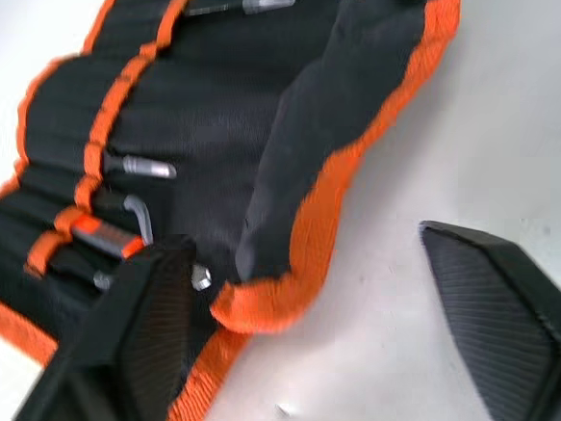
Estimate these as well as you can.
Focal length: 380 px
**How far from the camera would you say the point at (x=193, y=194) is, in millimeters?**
Estimated at 139 millimetres.

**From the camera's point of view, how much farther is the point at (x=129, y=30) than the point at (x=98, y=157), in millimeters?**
Something like 34 millimetres.

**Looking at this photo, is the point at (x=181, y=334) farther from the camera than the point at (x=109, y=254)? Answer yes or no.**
No.

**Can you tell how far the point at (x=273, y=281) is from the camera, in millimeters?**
About 91 millimetres from the camera.

